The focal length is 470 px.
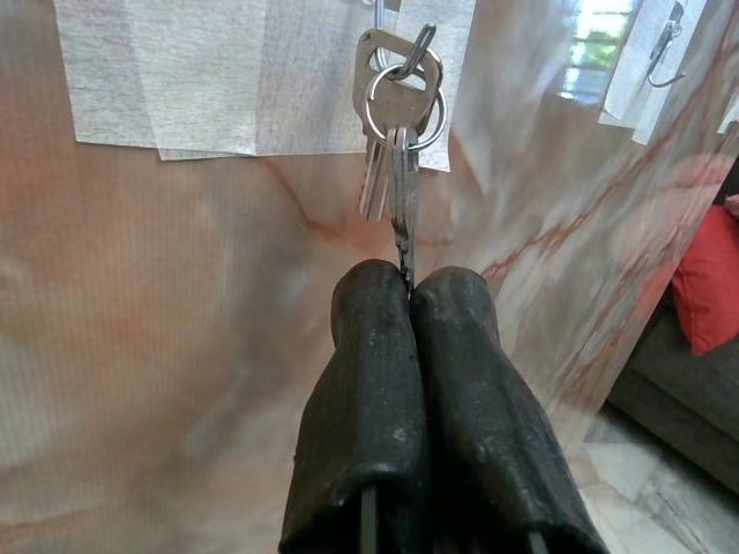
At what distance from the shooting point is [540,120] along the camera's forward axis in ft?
0.563

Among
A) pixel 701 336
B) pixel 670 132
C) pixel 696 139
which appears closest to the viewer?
pixel 670 132

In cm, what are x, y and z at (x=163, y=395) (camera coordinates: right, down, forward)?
(-5.1, 3.0, 11.4)

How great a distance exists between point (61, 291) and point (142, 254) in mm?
16

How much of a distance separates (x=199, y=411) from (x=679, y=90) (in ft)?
0.924

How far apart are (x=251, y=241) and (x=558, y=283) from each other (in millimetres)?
206

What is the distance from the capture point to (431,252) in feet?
0.535

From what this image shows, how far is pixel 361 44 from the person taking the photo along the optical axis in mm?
104

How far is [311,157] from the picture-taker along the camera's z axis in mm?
112

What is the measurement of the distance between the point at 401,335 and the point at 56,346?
0.069m

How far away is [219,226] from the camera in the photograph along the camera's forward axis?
10.4 centimetres

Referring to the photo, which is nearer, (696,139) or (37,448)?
(37,448)

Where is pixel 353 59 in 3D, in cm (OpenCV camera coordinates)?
(-0.4, -4.9, 10.8)

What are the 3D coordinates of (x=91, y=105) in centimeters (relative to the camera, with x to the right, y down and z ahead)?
(-4.8, -2.9, 8.0)

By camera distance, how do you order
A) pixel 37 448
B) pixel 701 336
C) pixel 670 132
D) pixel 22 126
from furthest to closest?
pixel 701 336, pixel 670 132, pixel 37 448, pixel 22 126

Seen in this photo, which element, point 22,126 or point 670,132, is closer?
point 22,126

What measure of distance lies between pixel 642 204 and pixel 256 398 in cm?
29.0

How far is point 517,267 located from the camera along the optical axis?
217 mm

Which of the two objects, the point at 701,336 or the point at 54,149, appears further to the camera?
the point at 701,336

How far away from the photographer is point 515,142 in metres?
0.167

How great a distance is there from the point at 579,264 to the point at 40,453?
26.6cm

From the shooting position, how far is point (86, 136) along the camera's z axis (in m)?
0.081

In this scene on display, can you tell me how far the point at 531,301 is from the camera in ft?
0.824
